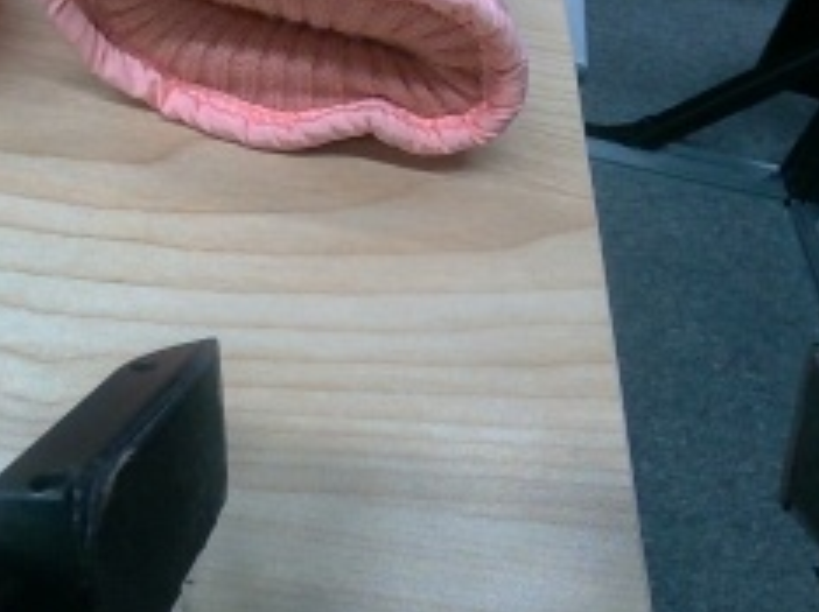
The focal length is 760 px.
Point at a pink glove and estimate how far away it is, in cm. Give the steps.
Position in the image: (299, 40)
Opposite edges: (75, 43), (516, 43)
Span in the image = 516 - 75 = 441 px
Physical span ≈ 9.3 cm
Depth = focal length · physical span / span in the image = 760 · 9.3 / 441 = 16.0 cm
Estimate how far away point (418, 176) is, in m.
0.17
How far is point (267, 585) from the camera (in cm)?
11.2
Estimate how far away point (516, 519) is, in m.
0.13
